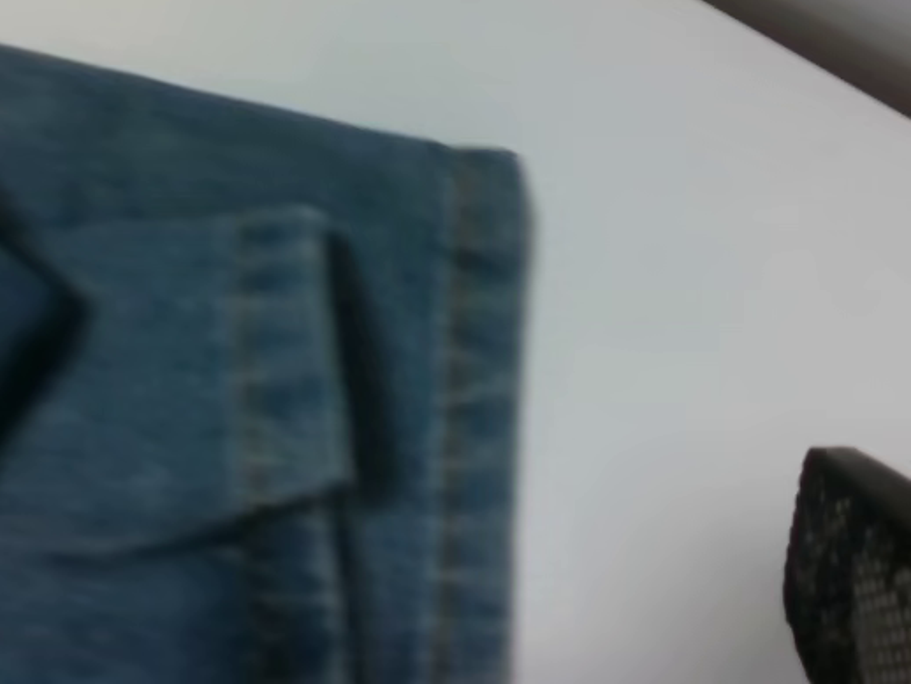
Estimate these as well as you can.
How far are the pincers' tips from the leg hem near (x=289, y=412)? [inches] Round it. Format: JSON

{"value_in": 3}

